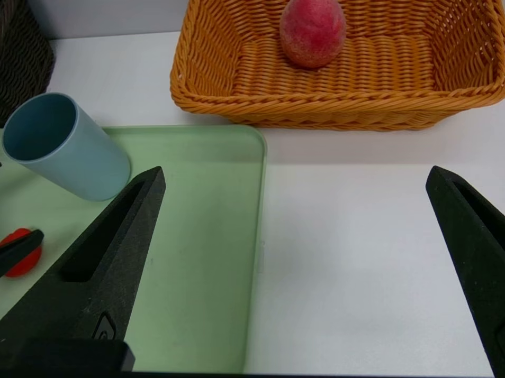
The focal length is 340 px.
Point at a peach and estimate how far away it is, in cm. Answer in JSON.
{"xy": [312, 30], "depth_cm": 33.8}
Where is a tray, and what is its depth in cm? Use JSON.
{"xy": [188, 326], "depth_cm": 31.3}
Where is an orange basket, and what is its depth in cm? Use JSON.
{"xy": [423, 66], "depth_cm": 37.6}
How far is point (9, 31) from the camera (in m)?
0.386
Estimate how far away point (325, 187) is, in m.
0.353
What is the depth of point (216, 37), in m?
0.387
